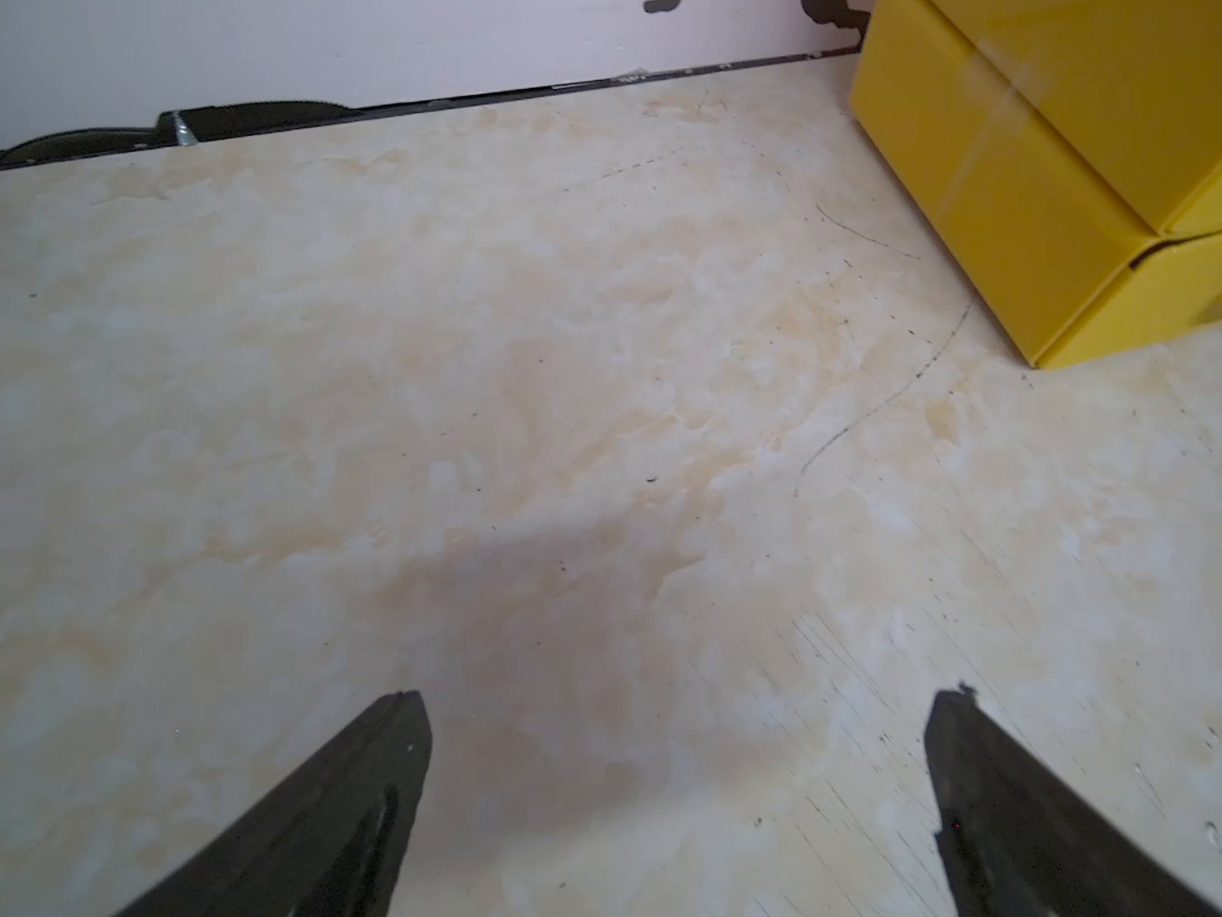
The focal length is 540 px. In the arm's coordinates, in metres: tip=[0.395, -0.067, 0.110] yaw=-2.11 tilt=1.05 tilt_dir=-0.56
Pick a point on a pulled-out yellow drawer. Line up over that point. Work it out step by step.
Pulled-out yellow drawer: pixel (1090, 289)
Going straight down, the gripper lands at: (658, 758)
Offset right in the image ~ 0.170 m
Offset up in the image ~ 0.145 m
Image right, in the arm's axes = (cos(yaw), sin(yaw)) = (cos(-2.11), sin(-2.11)) = (-0.513, -0.858)
Image up, in the arm's axes = (-sin(yaw), cos(yaw)) = (0.858, -0.513)
Move = offset right * image right + offset up * image up = 0.170 * (-0.513, -0.858) + 0.145 * (0.858, -0.513) = (0.037, -0.220) m
Goal = tip + move = (0.395, -0.067) + (0.037, -0.220) = (0.432, -0.287) m
Distance to move = sqrt(0.037**2 + (-0.220)**2) = 0.223 m
Lined up already (within 0.02 m)? 0.223 >= 0.02, so no
